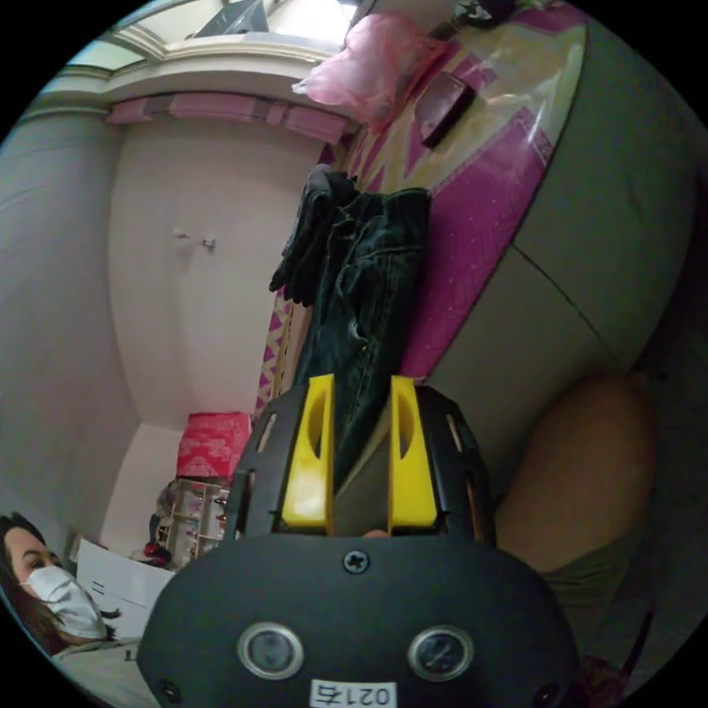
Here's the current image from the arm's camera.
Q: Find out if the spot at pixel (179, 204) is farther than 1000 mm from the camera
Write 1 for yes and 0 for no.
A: 1
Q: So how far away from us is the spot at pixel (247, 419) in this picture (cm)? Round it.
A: 273 cm.
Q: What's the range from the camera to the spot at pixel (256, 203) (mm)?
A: 1594 mm.
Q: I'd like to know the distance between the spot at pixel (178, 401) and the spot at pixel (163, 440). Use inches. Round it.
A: 28 in.
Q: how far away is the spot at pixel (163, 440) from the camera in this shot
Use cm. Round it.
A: 261 cm.
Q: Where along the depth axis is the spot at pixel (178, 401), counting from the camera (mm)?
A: 2568 mm.
